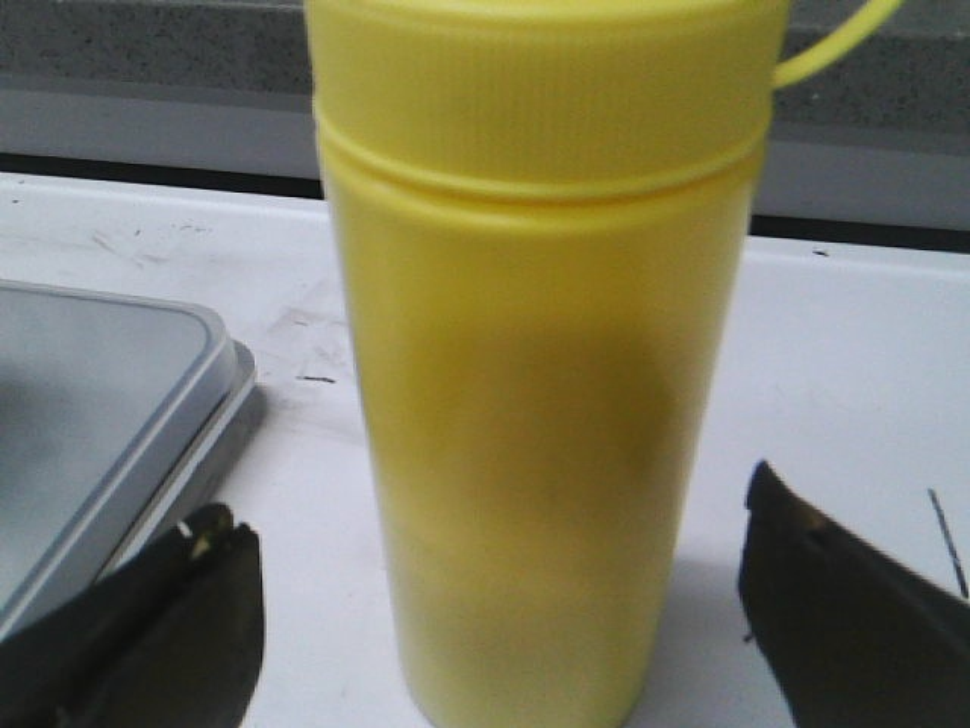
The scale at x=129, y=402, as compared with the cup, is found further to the left in the image.
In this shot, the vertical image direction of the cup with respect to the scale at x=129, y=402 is up.
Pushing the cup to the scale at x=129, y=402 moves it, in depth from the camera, farther
